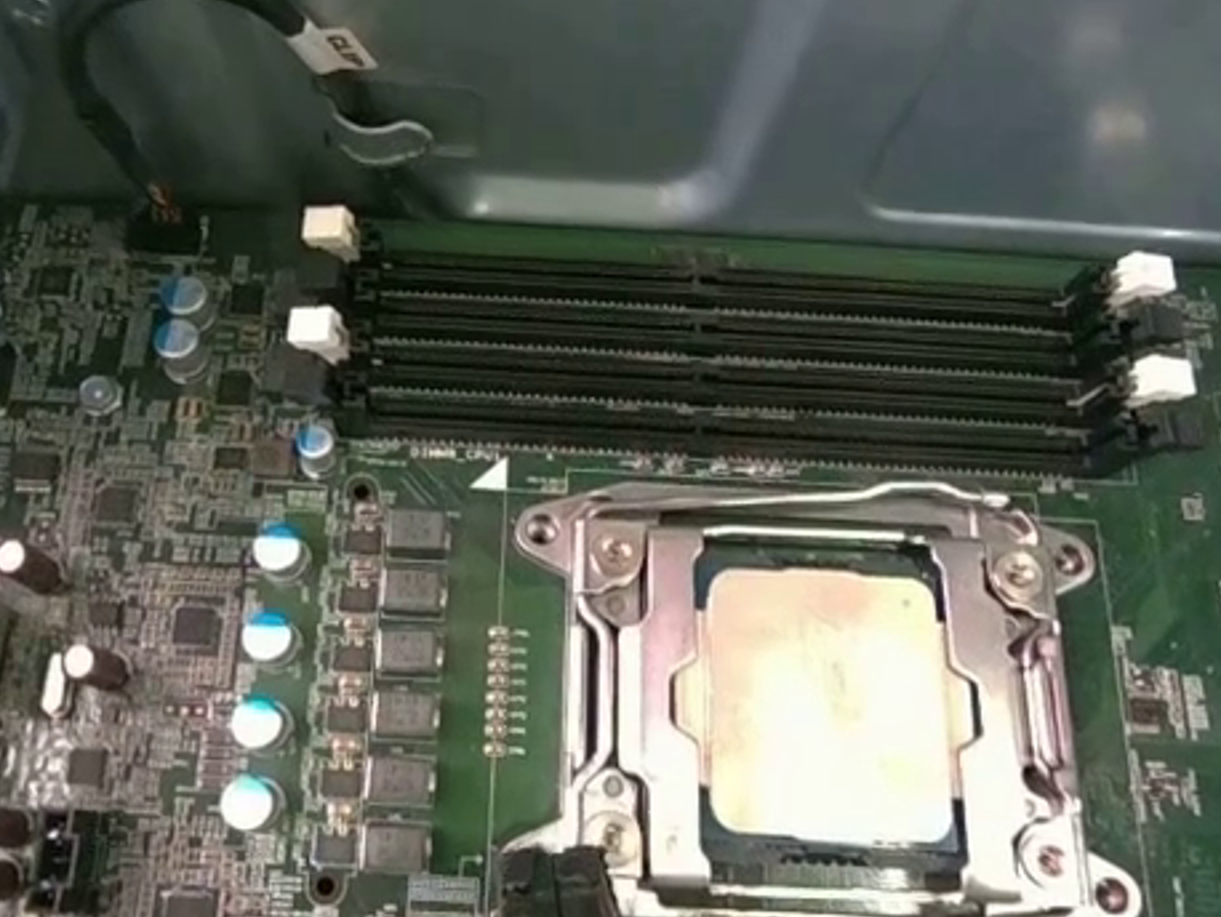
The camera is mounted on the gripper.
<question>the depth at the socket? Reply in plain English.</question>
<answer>The socket appears at a camera distance of 0.171 m.</answer>
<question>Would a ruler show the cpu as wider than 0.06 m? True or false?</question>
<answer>False</answer>
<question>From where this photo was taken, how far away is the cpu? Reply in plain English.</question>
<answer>From the lens, the cpu is about 0.170 m away.</answer>
